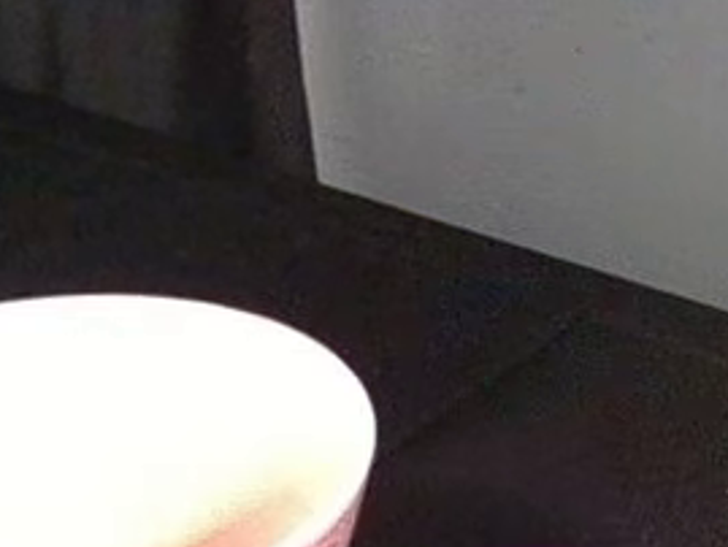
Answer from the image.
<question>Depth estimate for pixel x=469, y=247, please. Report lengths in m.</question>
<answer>I'd estimate 0.509 meters.</answer>
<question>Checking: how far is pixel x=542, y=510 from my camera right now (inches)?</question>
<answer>Looks like 12.7 inches.</answer>
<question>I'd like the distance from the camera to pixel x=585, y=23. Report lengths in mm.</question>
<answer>I'd estimate 786 millimeters.</answer>
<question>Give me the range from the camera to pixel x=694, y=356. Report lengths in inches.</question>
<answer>Estimated at 16.0 inches.</answer>
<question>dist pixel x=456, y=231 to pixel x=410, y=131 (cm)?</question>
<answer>41.9 centimeters or so.</answer>
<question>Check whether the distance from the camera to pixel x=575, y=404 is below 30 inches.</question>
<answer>Yes</answer>
